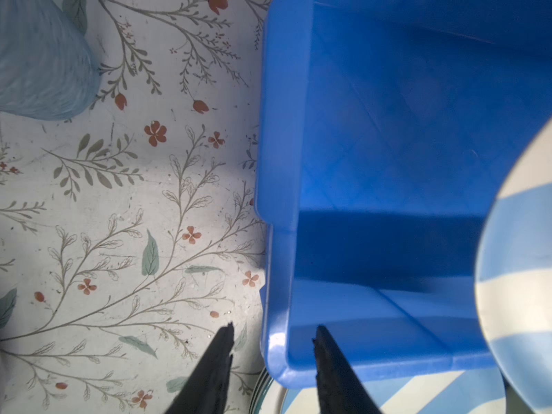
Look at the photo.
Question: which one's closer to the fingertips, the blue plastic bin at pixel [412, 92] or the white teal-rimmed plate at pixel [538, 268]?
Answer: The white teal-rimmed plate

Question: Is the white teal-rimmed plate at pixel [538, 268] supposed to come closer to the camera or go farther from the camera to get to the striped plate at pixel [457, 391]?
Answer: Farther

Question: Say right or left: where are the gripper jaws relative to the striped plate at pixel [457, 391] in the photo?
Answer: Left

